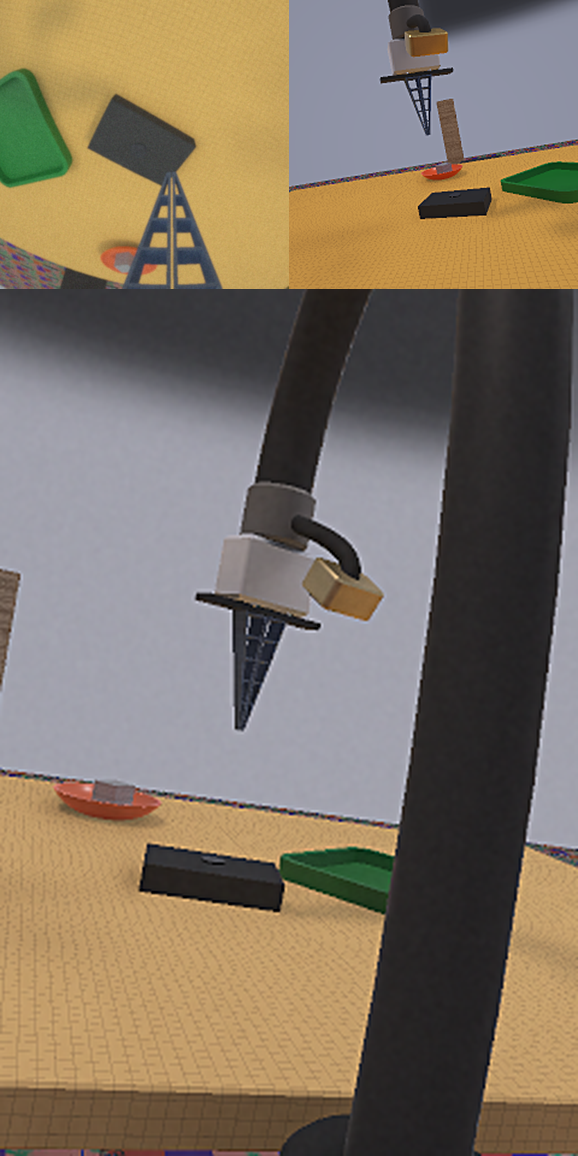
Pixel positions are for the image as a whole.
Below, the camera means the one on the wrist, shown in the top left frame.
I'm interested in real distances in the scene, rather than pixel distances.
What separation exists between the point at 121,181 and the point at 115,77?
154mm

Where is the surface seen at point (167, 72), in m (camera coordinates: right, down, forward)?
(0.025, -0.083, 0.231)

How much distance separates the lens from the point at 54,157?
30.4 centimetres

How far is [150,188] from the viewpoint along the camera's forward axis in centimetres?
31.8

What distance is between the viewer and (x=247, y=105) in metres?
0.238

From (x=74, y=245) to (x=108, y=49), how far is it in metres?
0.413

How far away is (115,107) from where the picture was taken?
0.764 feet

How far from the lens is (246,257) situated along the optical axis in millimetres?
407

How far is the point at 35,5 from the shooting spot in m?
0.200

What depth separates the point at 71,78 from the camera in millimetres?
245

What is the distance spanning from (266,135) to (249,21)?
6.08 inches

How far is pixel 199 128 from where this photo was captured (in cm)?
26.1

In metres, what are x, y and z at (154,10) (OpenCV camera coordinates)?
(0.007, -0.146, 0.198)

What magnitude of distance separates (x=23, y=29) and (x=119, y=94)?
161 millimetres
